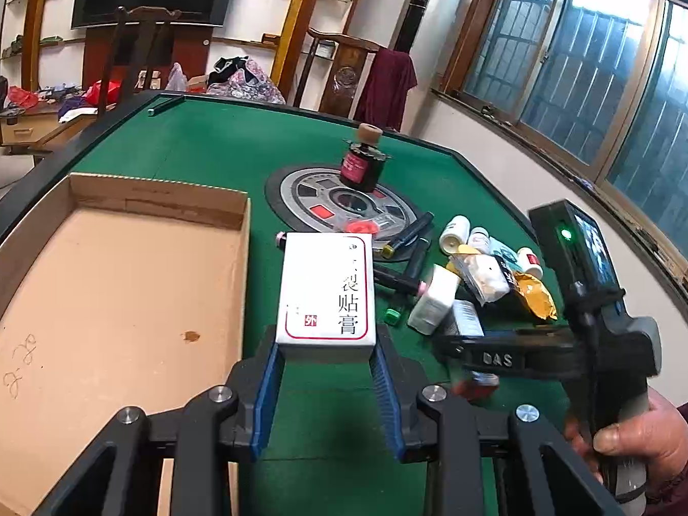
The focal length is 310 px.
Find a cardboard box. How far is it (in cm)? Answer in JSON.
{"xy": [326, 321], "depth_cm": 10.7}
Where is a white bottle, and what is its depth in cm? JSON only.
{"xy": [479, 238], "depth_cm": 36.8}
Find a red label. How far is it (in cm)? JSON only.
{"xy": [354, 167], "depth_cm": 42.0}
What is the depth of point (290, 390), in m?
0.19
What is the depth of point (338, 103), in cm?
128.6
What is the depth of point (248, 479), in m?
0.14
